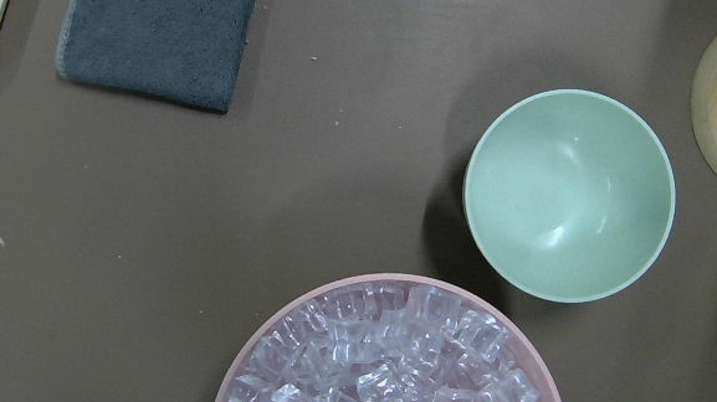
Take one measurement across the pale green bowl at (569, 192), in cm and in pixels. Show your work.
Actual size ≈ 13.4 cm
Edge pixels: (569, 89), (569, 300)
Size in the image = 300 - 89 = 211 px
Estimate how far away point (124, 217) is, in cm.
40.8
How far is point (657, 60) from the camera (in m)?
0.42
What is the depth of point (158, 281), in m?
0.41
